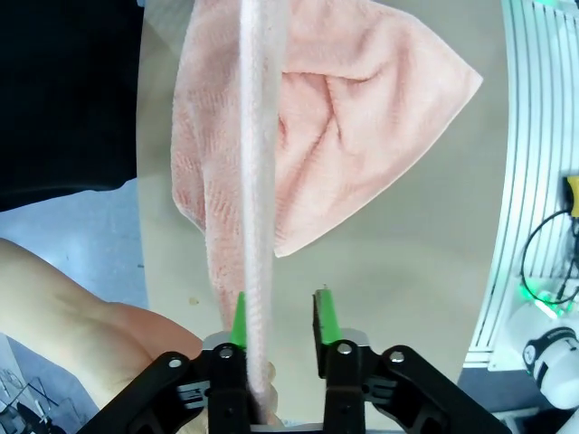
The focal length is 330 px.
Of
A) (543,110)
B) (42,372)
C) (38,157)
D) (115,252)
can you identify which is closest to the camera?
(38,157)

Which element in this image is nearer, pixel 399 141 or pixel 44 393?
pixel 399 141

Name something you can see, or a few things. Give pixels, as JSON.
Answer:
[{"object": "hem band", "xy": [258, 181]}]

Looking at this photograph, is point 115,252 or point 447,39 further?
point 115,252

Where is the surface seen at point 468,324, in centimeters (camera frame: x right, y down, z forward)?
(29.9, 17.0, 47.4)

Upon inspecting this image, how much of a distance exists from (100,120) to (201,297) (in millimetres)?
350

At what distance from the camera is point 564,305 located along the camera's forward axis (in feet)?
1.68

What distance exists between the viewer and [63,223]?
1712mm

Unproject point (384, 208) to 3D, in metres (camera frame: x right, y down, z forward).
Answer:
(0.139, -0.020, 0.463)

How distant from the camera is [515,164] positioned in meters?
0.53

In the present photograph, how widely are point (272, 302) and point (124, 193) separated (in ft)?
4.42

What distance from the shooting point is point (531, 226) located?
21.47 inches

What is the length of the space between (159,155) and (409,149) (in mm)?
395

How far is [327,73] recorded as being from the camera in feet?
1.33

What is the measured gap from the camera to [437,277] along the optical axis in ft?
1.54

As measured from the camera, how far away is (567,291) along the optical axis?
1.742 ft

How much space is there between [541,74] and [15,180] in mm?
919

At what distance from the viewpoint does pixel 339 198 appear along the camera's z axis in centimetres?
46.2
